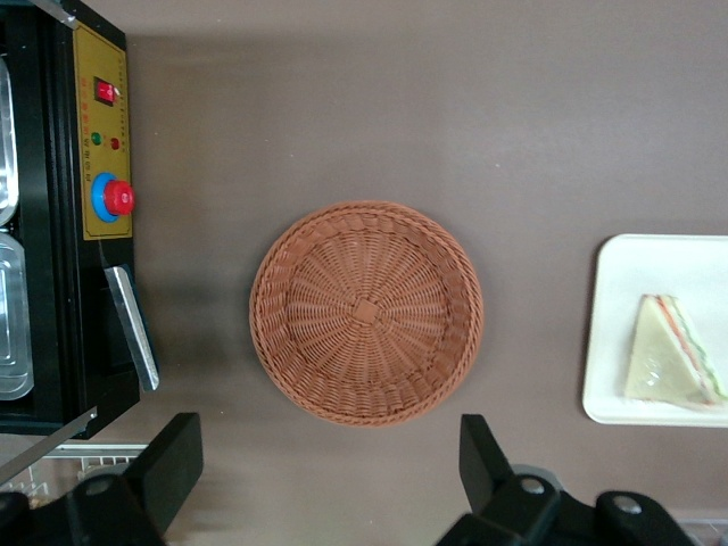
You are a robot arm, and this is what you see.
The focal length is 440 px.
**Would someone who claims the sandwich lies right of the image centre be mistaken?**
no

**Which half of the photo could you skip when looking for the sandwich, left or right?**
left

